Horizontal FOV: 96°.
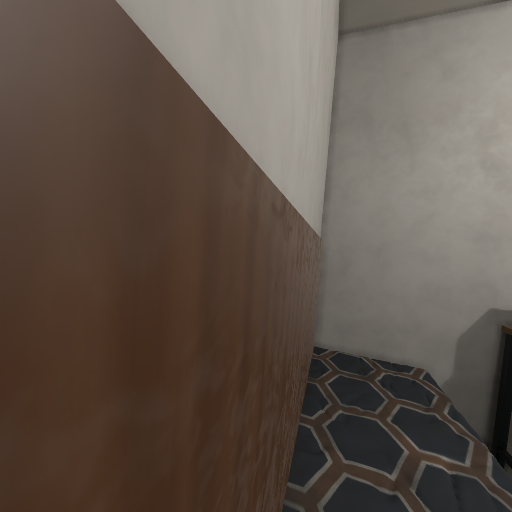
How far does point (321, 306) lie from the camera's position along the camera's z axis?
1.456 meters

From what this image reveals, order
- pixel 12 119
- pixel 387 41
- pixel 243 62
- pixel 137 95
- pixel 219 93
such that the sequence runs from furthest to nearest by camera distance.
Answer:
pixel 387 41, pixel 243 62, pixel 219 93, pixel 137 95, pixel 12 119

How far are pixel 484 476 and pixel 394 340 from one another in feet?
2.304

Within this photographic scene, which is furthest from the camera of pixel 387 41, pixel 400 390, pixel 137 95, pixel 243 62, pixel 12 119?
pixel 387 41

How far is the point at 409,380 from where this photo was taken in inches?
45.14

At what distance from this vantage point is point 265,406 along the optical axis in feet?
0.885

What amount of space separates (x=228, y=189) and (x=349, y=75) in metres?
1.730

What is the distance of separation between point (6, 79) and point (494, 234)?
1707mm

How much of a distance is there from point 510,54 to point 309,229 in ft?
5.190

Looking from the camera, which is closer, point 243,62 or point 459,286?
point 243,62

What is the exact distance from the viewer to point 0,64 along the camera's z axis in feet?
0.134

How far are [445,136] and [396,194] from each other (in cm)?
37.1

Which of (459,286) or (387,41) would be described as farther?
(387,41)

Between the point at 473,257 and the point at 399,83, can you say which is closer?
the point at 473,257

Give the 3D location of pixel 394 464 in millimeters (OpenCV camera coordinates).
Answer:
(409, 616, 678)

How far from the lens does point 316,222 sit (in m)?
1.034

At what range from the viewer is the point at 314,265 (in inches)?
33.86

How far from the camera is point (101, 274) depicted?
6.2cm

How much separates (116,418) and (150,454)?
1.18 inches

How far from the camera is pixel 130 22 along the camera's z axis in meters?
0.064

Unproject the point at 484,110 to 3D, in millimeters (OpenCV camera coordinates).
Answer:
(1177, -750, 1181)

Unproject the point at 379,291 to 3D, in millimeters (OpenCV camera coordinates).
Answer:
(727, 209, 1350)

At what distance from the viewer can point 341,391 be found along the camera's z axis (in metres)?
1.010
